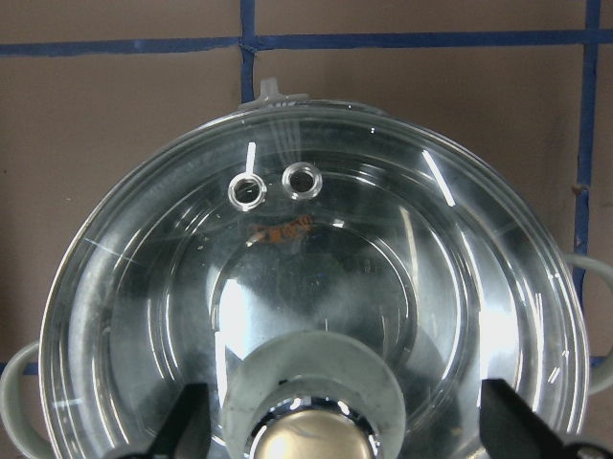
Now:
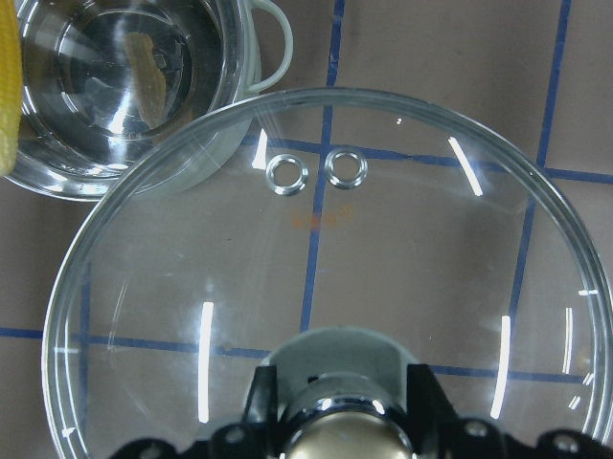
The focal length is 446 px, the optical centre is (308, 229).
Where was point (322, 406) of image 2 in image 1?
moved
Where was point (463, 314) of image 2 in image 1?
out of view
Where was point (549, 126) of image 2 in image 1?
out of view
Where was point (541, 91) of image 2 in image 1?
out of view
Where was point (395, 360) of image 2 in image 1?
moved
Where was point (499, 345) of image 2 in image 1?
out of view
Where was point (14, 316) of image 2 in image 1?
out of view
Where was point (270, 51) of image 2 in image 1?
hidden
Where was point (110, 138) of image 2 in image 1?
hidden
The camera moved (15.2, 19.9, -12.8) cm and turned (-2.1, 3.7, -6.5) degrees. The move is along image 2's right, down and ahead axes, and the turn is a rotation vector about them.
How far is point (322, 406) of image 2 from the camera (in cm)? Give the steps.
Match in image 1: it moved, so can't triangulate
Depth ≈ 13.1 cm
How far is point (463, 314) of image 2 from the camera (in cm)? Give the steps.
Match in image 1: out of view, so can't triangulate
Depth ≈ 51.0 cm
